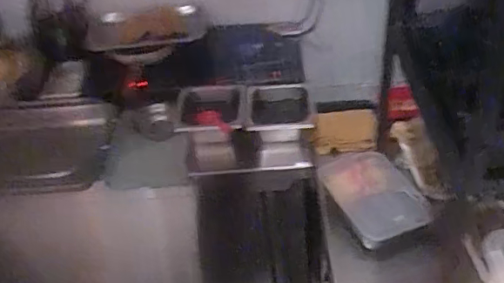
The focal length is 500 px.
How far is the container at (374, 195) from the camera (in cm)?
99.8
